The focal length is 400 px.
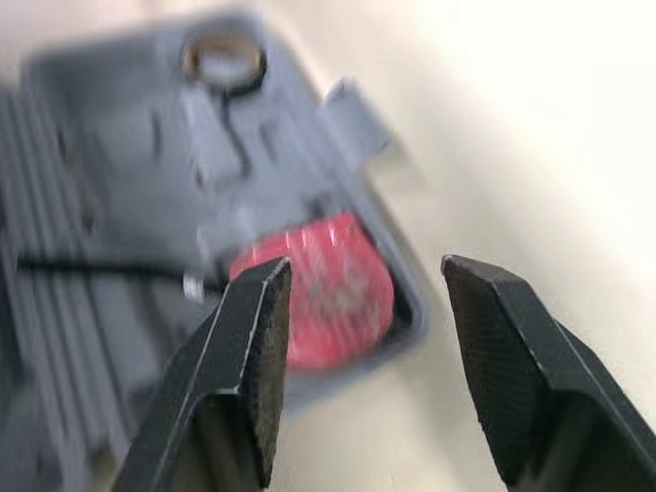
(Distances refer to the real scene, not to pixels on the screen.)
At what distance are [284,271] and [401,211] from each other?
0.128 m

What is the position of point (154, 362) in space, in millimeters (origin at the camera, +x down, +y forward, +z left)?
(42, 148, 66)

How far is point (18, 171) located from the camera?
0.555 feet

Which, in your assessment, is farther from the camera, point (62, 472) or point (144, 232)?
point (144, 232)

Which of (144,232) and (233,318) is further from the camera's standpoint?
(144,232)

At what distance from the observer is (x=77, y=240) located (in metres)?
0.163

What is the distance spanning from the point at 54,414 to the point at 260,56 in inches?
7.63

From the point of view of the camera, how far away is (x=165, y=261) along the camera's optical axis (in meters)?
0.171

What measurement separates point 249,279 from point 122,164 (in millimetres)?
152

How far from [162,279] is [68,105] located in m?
0.109

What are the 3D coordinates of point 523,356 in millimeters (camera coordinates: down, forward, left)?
(17, 62, -30)

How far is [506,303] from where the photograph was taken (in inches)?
2.72

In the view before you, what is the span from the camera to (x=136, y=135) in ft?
0.664

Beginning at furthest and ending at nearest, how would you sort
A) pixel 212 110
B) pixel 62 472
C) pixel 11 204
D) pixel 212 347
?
1. pixel 212 110
2. pixel 11 204
3. pixel 62 472
4. pixel 212 347

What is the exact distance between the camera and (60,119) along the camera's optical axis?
0.191m

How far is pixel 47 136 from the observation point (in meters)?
0.180

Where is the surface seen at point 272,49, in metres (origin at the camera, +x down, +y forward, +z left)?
(-0.113, 0.225, 0.033)

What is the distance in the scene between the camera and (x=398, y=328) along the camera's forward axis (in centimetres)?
16.0

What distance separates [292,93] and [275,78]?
0.015m

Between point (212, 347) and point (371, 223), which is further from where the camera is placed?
point (371, 223)

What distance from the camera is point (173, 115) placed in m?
0.209

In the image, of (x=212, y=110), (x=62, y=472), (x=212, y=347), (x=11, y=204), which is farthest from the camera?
(x=212, y=110)

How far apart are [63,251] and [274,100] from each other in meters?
0.126
